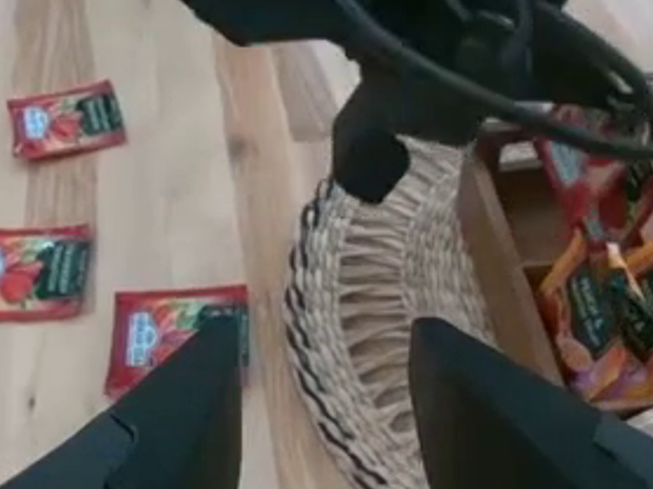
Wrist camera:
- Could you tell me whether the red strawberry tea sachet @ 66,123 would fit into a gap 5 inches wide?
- Yep.
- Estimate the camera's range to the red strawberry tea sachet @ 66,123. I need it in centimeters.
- ~53.3 centimeters.
